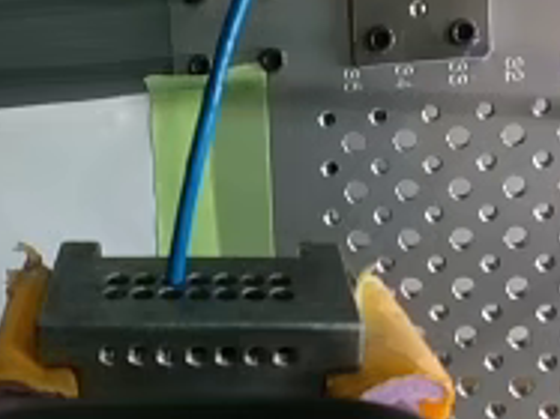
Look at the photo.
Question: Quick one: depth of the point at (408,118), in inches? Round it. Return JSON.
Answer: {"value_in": 14}

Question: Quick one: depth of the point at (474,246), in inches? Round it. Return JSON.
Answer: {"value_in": 14}

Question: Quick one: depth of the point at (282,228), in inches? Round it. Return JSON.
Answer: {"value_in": 15}

